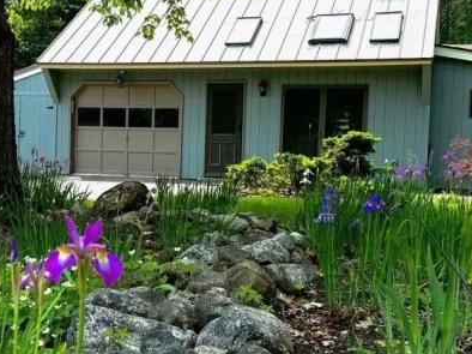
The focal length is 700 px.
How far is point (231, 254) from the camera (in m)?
4.14
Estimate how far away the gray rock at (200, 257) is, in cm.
408.6
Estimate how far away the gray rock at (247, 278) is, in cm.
346.6
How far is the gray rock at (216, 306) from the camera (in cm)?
305.5
